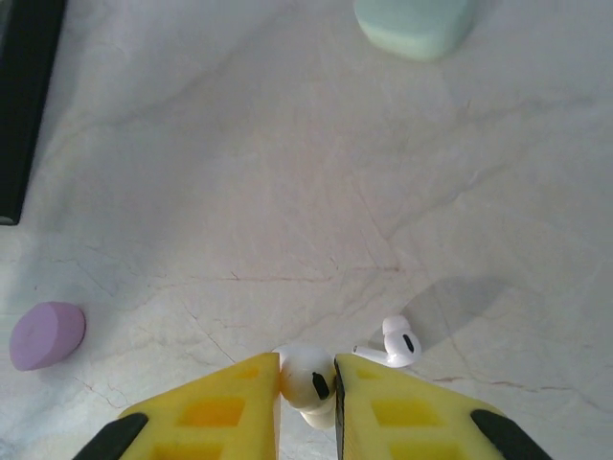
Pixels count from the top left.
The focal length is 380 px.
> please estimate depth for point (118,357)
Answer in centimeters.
26.3cm
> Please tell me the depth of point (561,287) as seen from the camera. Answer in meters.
0.153m
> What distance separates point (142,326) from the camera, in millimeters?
258mm
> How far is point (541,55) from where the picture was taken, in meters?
0.172m
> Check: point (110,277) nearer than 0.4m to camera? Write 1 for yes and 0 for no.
1
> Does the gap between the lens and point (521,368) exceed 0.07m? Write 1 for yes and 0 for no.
1
